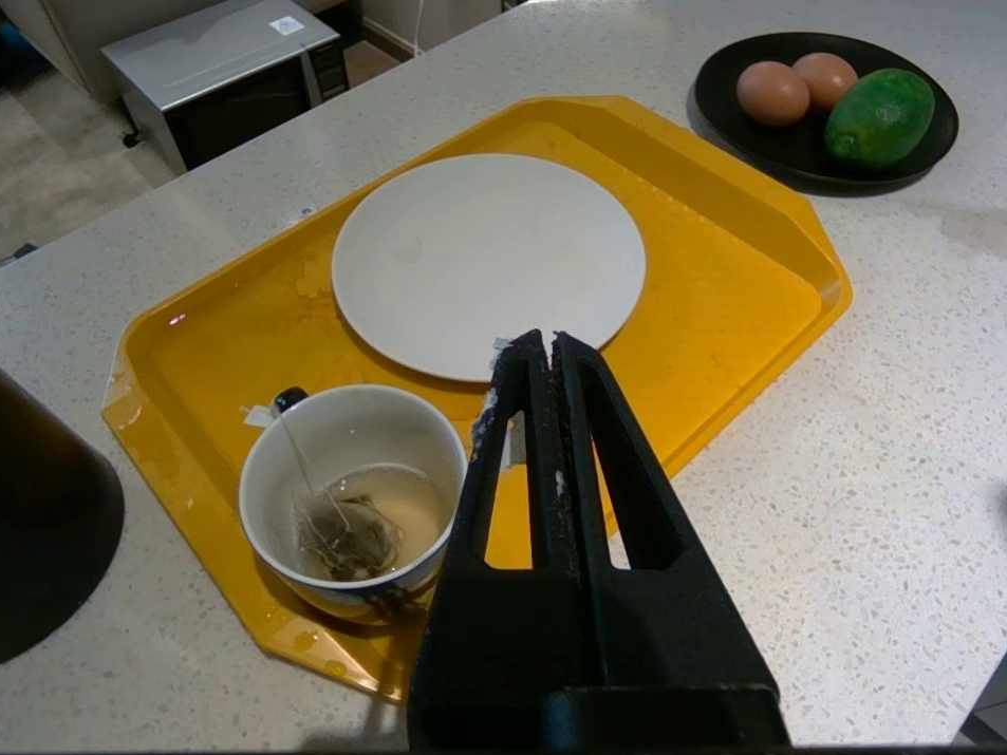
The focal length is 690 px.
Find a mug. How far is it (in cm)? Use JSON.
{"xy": [359, 426], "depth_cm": 30.8}
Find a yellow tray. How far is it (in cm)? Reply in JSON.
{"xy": [246, 336], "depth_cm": 43.7}
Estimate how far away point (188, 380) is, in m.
0.418
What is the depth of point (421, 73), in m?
0.611
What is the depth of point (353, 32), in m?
2.276
